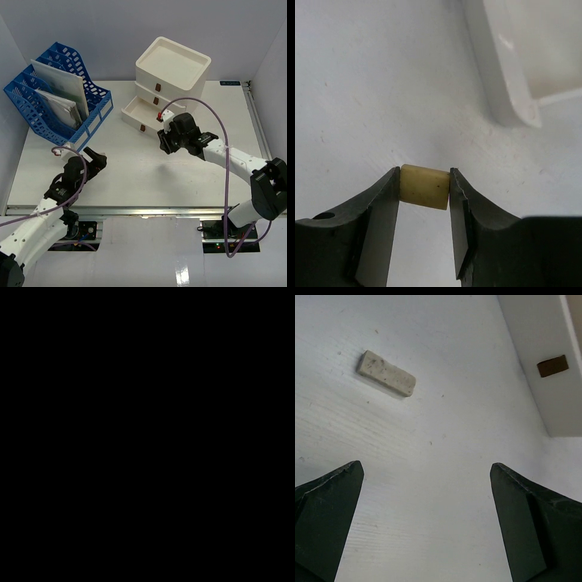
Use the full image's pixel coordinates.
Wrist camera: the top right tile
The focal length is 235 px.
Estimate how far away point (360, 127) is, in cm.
23.9
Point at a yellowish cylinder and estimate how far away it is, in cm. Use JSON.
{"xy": [425, 186], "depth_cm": 13.1}
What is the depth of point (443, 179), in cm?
13.0
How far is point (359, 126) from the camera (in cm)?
23.9
